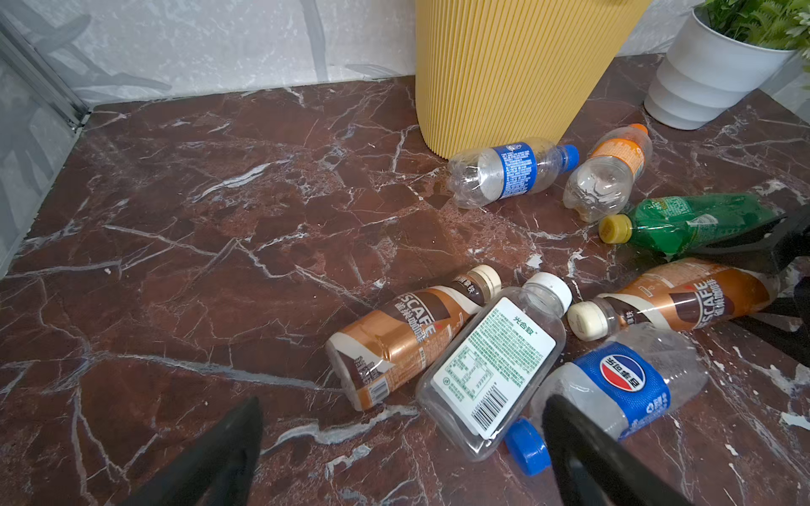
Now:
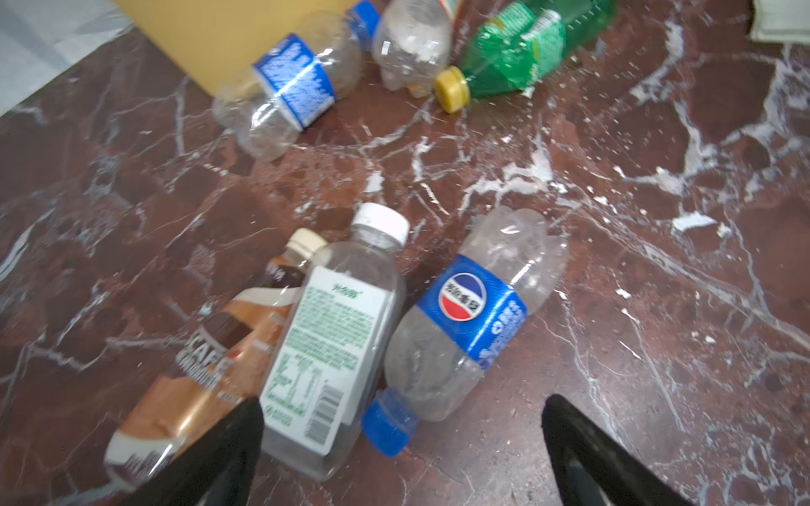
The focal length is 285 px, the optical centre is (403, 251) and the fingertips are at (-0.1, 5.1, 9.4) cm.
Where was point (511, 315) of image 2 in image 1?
[660, 405]
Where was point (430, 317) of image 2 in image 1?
[589, 376]
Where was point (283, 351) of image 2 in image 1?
[465, 343]
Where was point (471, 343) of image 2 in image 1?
[629, 409]
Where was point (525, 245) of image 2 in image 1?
[678, 358]
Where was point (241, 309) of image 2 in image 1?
[445, 298]
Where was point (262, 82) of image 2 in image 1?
[488, 160]
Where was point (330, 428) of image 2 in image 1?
[492, 421]
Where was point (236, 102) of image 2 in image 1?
[468, 163]
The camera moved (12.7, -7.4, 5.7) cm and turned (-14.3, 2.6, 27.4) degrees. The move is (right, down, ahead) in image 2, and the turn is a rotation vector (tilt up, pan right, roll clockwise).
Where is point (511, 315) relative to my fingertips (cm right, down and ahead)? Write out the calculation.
Match in image 1: (660, 405)
Lens distortion: small
With the camera's turn undone = (660, 405) rotated by (14.3, -2.6, -27.4) degrees = (649, 204)
Parallax in x = 649 - 511 = 138 px
Pixels from centre = 649 - 403 = 246 px
Depth = (focal length · move right - pixels from centre · move ahead) / parallax = (285 · 12.7 - 246 · 5.7) / 138 = (3619.5 - 1402.2) / 138 = 2217.3 / 138 = 16.1 cm
Right of the camera ≈ 6.1 cm
Down from the camera ≈ 3.4 cm
Offset = (right, down, depth) - fingertips = (6.1, 3.4, 16.1) - (-0.1, 5.1, 9.4) = (6.2, -1.7, 6.7) cm
Would the fingertips close on that exact spot? no
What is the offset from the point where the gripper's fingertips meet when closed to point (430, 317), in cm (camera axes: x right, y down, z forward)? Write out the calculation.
Match in image 1: (589, 376)
Lens distortion: small
With the camera's turn undone = (589, 376) rotated by (14.3, -2.6, -27.4) degrees = (583, 211)
Parallax in x = 583 - 430 = 153 px
Pixels from centre = 583 - 403 = 180 px
Depth = (focal length · move right - pixels from centre · move ahead) / parallax = (285 · 12.7 - 180 · 5.7) / 153 = (3619.5 - 1026) / 153 = 2593.5 / 153 = 17.0 cm
Right of the camera ≈ 1.6 cm
Down from the camera ≈ 3.7 cm
Offset = (right, down, depth) - fingertips = (1.6, 3.7, 17.0) - (-0.1, 5.1, 9.4) = (1.7, -1.4, 7.6) cm
Would the fingertips close on that exact spot? no
